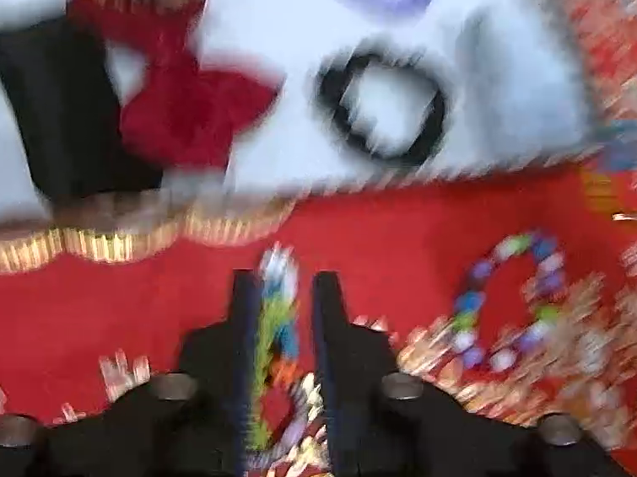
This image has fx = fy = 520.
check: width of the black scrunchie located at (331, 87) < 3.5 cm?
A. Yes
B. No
B
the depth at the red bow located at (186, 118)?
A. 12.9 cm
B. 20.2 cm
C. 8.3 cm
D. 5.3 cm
B
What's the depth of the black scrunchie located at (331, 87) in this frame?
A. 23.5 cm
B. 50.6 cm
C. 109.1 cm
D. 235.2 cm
A
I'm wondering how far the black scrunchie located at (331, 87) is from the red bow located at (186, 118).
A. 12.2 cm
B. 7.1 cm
B
